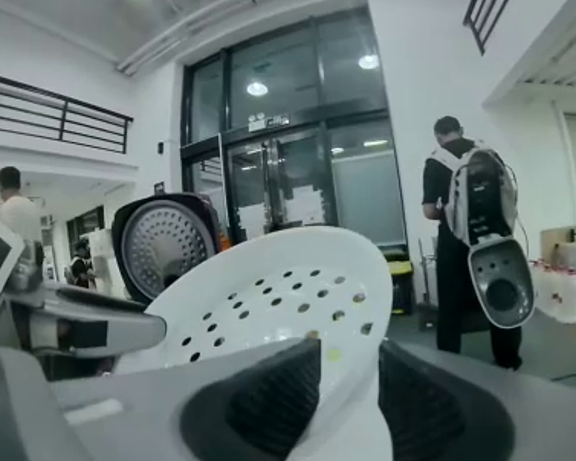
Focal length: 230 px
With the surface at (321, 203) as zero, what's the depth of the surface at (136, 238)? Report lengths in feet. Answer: -8.4
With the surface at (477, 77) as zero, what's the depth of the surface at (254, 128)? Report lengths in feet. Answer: 4.8
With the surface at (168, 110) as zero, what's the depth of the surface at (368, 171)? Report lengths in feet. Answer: -3.1
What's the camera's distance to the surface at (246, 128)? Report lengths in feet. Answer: 11.1
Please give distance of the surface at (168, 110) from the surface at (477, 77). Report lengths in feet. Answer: 15.5
